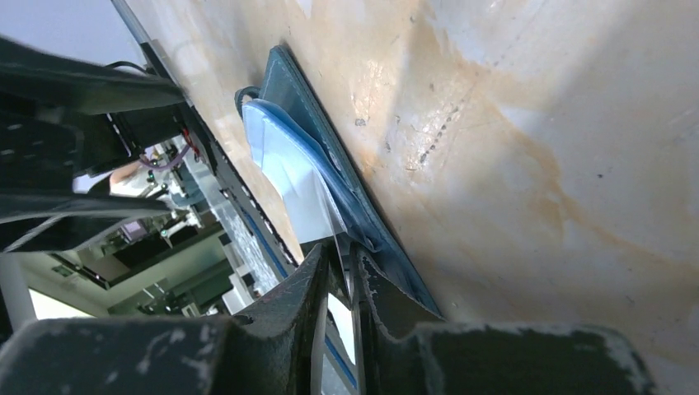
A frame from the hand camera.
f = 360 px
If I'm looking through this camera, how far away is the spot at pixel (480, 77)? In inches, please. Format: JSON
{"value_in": 2.5}
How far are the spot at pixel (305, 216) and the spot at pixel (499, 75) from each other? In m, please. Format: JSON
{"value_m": 0.115}
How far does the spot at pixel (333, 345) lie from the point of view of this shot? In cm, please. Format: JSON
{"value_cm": 35.3}
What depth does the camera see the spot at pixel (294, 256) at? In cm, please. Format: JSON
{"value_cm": 30.9}
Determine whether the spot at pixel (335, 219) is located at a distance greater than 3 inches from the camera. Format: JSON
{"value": true}
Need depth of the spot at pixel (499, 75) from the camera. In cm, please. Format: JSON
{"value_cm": 6.1}
